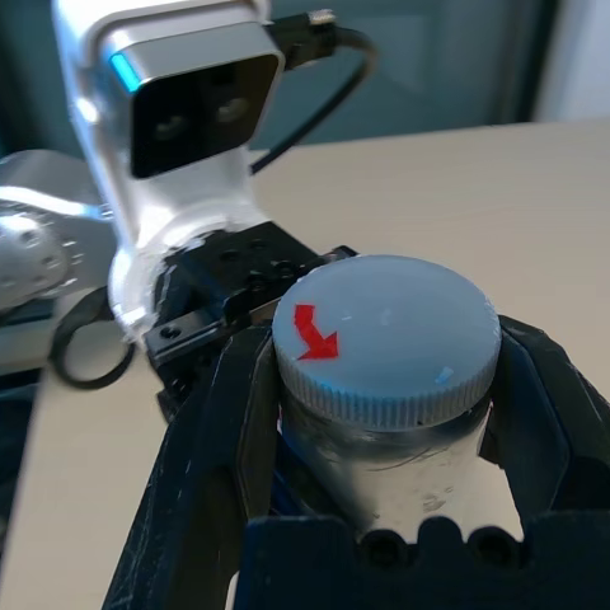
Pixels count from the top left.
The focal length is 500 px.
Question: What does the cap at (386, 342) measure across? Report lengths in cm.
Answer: 4.8 cm

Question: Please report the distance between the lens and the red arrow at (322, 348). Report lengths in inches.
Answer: 4.2 in

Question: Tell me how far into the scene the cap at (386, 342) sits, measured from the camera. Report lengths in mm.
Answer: 106 mm

